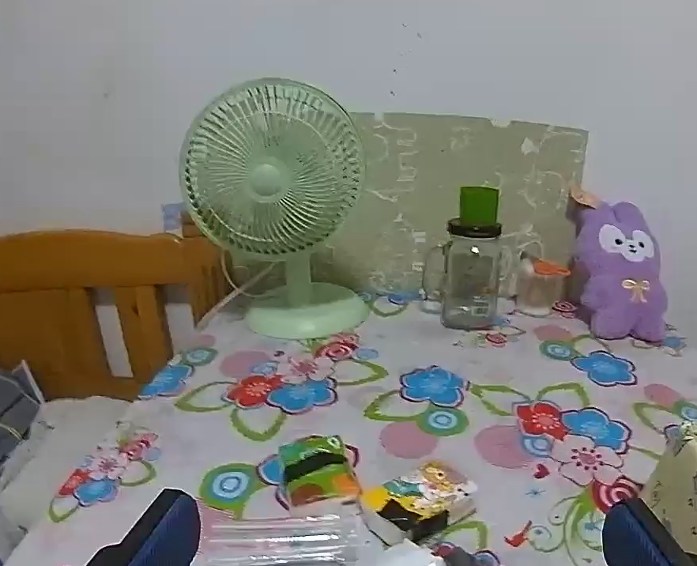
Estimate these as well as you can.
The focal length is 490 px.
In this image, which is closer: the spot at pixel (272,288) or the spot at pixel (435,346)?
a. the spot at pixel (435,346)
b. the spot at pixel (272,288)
a
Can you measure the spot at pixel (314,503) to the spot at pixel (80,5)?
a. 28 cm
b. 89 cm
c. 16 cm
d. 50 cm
b
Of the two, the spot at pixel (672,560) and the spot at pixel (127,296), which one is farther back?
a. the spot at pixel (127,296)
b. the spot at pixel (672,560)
a
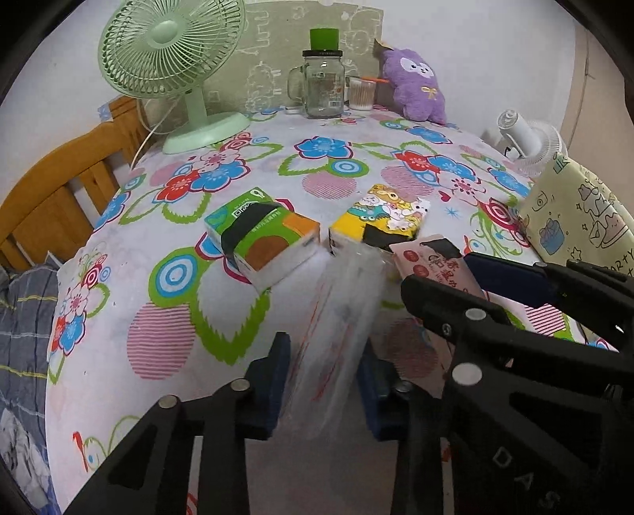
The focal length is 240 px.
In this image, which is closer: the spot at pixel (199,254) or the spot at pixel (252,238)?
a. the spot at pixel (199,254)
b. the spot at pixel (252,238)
b
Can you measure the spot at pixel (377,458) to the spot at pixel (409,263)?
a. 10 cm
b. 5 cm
a
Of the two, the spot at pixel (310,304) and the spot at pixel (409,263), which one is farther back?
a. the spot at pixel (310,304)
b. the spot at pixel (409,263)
a
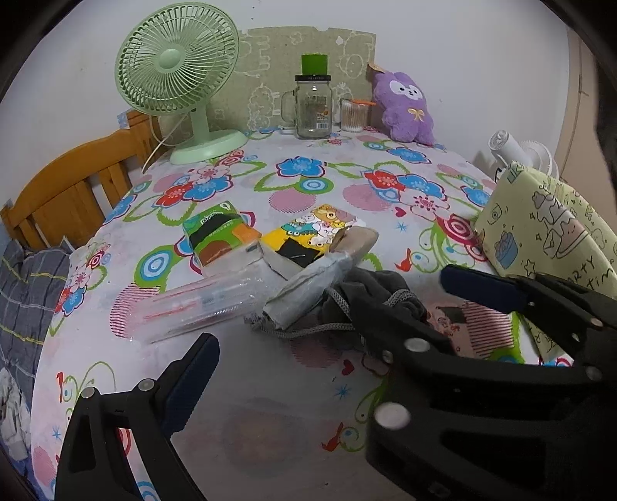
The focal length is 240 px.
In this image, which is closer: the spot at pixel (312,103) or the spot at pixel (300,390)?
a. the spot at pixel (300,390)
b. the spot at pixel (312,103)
a
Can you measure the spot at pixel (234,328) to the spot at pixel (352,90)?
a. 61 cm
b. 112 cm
a
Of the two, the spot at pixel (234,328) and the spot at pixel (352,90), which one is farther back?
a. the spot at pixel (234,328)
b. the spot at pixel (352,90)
b
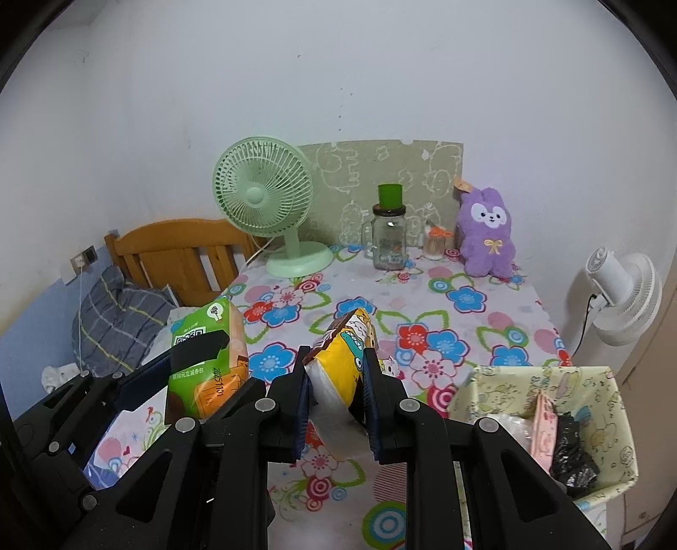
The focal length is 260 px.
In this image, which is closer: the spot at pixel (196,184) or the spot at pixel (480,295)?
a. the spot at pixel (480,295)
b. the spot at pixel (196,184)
a
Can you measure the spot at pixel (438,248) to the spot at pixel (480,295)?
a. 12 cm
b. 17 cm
b
